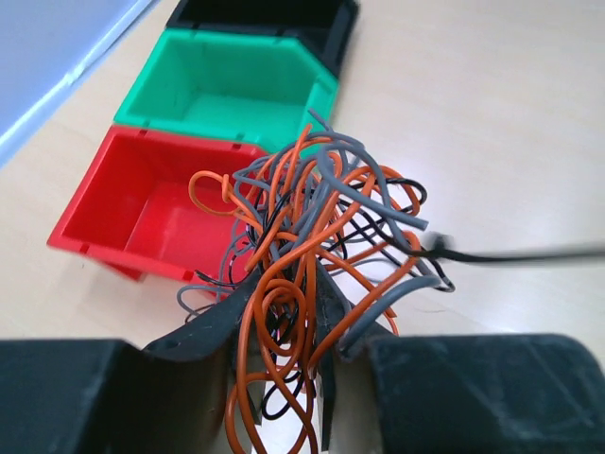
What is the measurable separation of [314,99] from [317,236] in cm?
27.2

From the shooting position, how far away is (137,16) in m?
0.518

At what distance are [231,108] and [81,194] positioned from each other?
0.189 metres

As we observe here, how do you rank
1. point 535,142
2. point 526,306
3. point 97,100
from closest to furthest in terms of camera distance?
point 526,306 → point 535,142 → point 97,100

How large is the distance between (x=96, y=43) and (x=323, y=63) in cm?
34.1

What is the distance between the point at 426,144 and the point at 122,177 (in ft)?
0.972

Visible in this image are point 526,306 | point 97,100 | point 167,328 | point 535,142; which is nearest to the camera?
point 167,328

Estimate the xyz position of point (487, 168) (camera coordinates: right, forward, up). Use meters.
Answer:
(0.176, 0.356, 0.061)

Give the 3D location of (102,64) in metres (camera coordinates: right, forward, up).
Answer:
(-0.264, 0.476, 0.218)

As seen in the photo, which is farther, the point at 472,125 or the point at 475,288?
the point at 472,125

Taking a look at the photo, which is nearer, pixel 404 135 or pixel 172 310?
pixel 172 310

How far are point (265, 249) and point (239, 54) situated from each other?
0.301 meters

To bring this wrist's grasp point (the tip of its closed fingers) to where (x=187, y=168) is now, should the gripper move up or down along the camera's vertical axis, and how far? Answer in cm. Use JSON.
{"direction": "up", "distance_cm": 7.6}

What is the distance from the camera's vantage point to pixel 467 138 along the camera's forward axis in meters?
0.372

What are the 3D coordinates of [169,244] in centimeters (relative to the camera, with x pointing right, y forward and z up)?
(-13.2, 35.8, -1.2)

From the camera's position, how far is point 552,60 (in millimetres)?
400

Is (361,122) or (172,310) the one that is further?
(361,122)

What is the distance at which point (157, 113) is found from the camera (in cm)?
36.9

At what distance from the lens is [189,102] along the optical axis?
1.379ft

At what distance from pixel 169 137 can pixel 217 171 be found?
50 millimetres

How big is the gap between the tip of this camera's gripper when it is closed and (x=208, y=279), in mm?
140

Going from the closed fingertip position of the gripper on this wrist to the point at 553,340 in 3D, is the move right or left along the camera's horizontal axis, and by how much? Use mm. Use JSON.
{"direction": "right", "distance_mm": 29}

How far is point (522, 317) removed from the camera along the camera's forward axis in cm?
30.0

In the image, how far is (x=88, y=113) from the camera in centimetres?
44.4

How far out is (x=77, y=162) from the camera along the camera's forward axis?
16.35 inches

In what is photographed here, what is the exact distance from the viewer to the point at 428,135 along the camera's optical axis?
1.243ft

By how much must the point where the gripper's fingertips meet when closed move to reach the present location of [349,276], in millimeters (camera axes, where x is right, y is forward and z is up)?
(43, 166, -22)
